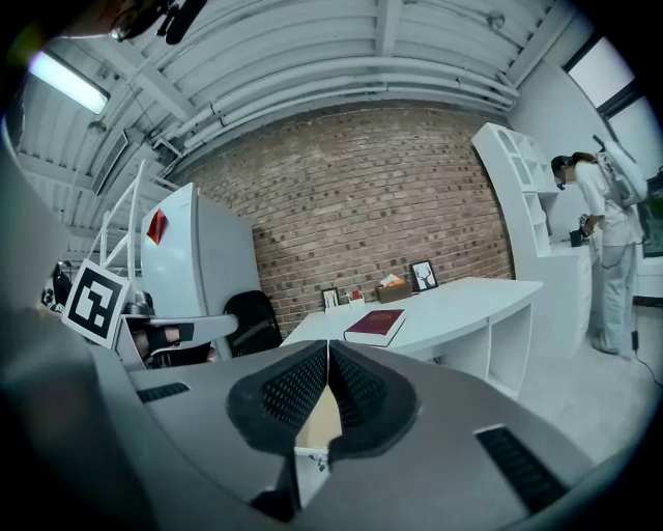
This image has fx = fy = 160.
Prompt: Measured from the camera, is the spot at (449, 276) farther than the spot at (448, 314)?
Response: yes

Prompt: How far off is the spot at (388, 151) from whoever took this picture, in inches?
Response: 40.2

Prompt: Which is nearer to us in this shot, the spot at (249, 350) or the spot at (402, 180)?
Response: spot at (249, 350)

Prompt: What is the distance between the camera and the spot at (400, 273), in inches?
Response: 39.2

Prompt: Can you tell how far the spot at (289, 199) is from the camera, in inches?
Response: 43.1

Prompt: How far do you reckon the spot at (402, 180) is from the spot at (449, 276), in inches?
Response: 30.3

